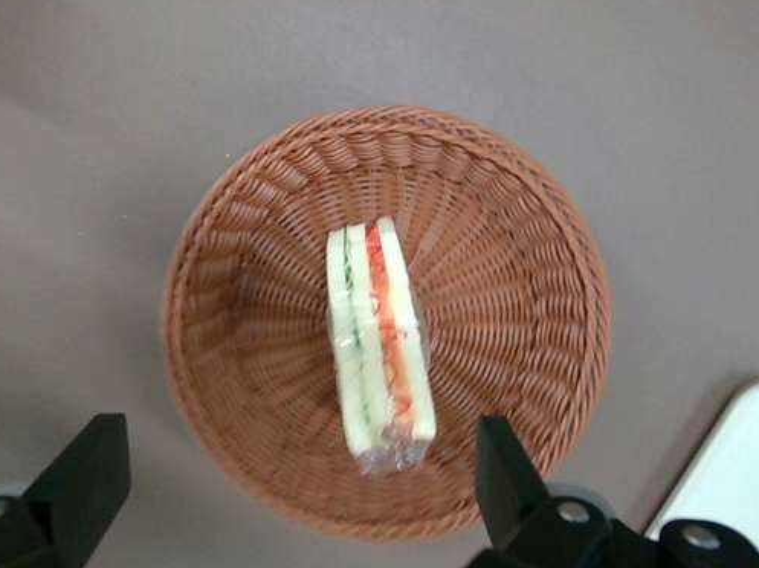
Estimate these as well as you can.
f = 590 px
As viewed by the camera, the round reddish-brown basket at x=239, y=321 sits, relative to the gripper fingers, on the left.
The side of the image the sandwich must move toward to reach the round reddish-brown basket at x=239, y=321 is the left.
